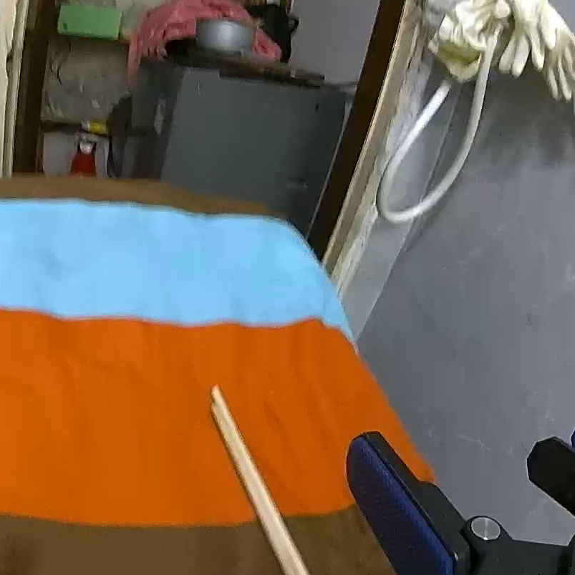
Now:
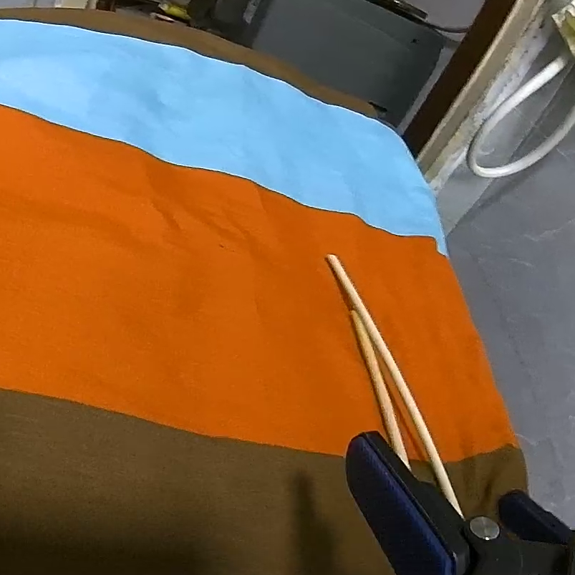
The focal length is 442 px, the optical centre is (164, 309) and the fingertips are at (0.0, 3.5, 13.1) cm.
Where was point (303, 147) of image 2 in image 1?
[183, 270]
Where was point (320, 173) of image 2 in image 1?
[200, 290]
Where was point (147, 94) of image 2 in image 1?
[45, 255]
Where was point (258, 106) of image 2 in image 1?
[142, 241]
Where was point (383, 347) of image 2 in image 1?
[250, 440]
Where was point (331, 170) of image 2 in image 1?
[212, 283]
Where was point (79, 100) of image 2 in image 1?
out of view
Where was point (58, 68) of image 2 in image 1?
out of view
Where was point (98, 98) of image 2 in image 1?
[4, 270]
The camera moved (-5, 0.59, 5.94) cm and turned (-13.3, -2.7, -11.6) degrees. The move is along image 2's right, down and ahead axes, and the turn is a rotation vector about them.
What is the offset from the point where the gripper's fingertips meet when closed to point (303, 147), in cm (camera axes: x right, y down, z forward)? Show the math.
Same point in image 1: (183, 270)
Lens distortion: too large to triangulate
Depth ≈ 28.5 cm
Right of the camera ≈ 9.8 cm
Down from the camera ≈ -11.4 cm
Offset = (right, down, depth) - fingertips = (9.8, -11.4, 28.5) - (0.0, 3.5, 13.1) = (9.8, -14.9, 15.4) cm
Between the fingers? no
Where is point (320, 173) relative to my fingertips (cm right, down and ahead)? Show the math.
Same point in image 1: (200, 290)
Lens distortion: too large to triangulate
Depth ≈ 27.5 cm
Right of the camera ≈ 10.5 cm
Down from the camera ≈ -9.2 cm
Offset = (right, down, depth) - fingertips = (10.5, -9.2, 27.5) - (0.0, 3.5, 13.1) = (10.5, -12.7, 14.4) cm
Between the fingers? no
